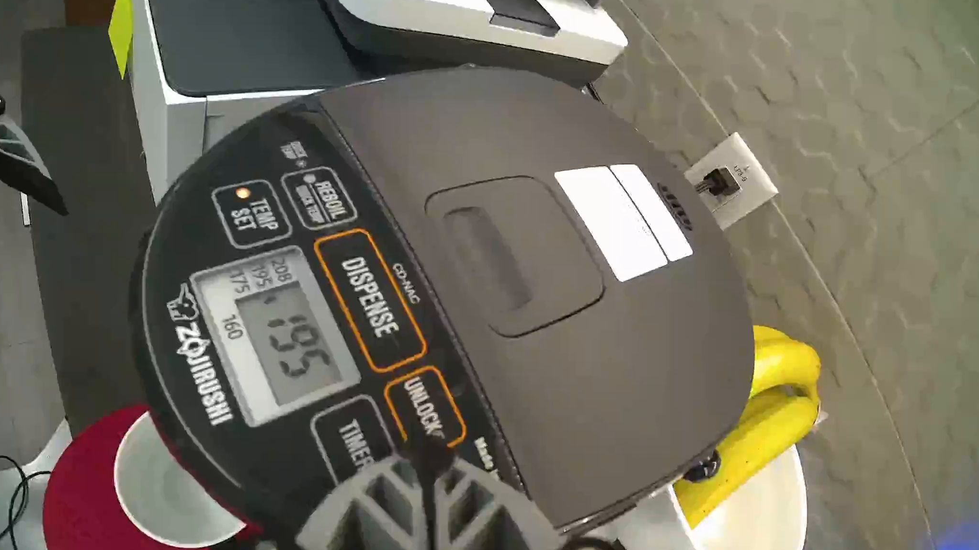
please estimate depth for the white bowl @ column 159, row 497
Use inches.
Roughly 11.9 inches from the viewpoint.
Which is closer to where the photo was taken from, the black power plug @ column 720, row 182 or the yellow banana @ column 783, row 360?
The yellow banana, it seems.
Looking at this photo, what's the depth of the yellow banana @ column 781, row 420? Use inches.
The camera is 13.7 inches from the yellow banana @ column 781, row 420.
